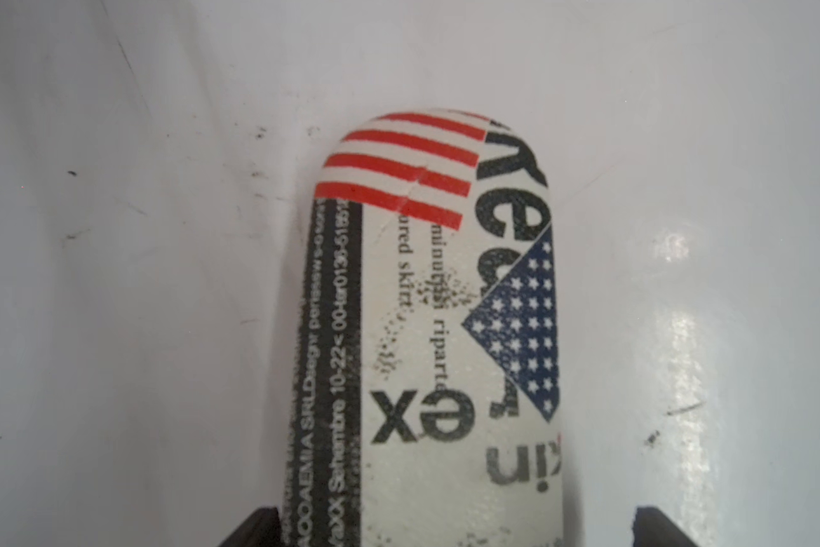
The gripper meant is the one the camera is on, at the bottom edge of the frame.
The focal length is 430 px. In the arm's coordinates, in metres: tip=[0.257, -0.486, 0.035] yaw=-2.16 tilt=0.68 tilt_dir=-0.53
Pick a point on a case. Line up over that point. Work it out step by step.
Case: at (436, 351)
Going straight down, the gripper lands at: (458, 535)
Gap right in the picture ≈ -0.004 m
Gap up in the picture ≈ 0.037 m
Picture right, in the arm's axes = (cos(yaw), sin(yaw)) = (cos(-2.16), sin(-2.16)) = (-0.556, -0.831)
Picture up, in the arm's axes = (-sin(yaw), cos(yaw)) = (0.831, -0.556)
Move = gap right × picture right + gap up × picture up = -0.004 × (-0.556, -0.831) + 0.037 × (0.831, -0.556) = (0.033, -0.017) m
Goal = tip + move = (0.257, -0.486) + (0.033, -0.017) = (0.290, -0.503) m
Distance to move = √(0.033² + (-0.017)²) = 0.037 m
Lined up before the move (within 0.02 m)? 0.037 ≥ 0.02, so no
